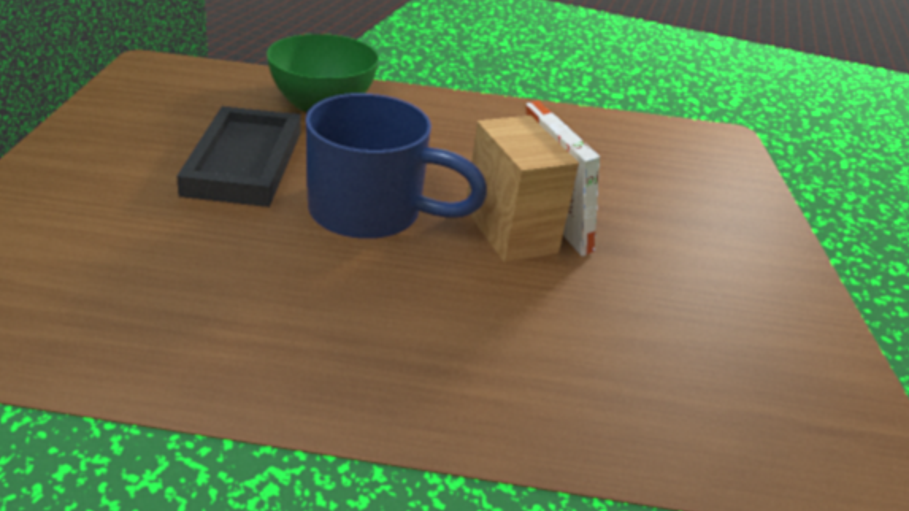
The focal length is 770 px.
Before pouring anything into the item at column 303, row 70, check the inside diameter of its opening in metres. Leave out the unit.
0.086
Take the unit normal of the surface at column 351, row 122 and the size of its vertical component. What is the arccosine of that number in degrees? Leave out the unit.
90
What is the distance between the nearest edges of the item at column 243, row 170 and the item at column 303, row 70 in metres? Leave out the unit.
0.018
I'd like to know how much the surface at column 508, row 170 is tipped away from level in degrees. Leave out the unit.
89
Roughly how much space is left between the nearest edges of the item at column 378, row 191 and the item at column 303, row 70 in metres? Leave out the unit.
0.071
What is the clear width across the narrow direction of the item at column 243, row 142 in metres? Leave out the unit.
0.044
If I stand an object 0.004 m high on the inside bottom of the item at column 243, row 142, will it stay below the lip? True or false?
true
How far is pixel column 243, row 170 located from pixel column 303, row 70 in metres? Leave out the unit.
0.158
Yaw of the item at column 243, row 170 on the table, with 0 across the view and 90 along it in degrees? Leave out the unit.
88
